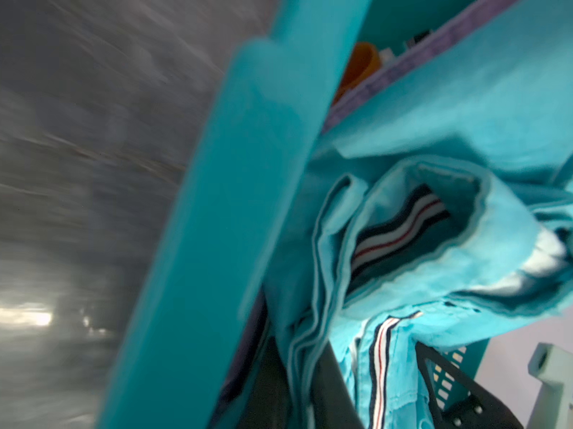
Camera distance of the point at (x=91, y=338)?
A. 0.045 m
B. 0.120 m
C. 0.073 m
B.
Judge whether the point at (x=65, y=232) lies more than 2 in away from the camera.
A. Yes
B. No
A.
